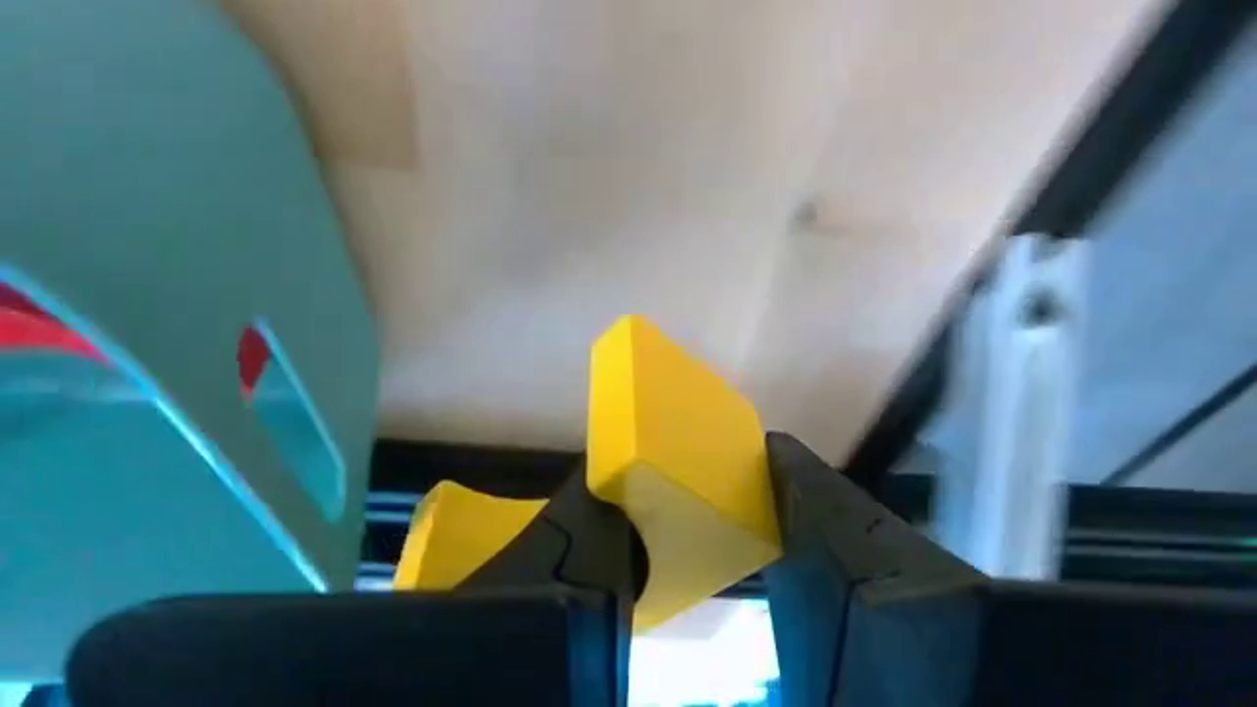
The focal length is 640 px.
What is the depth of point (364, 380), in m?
0.164
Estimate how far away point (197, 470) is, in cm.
18.4
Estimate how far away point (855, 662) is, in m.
0.065
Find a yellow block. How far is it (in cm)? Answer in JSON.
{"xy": [678, 458], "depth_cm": 8.4}
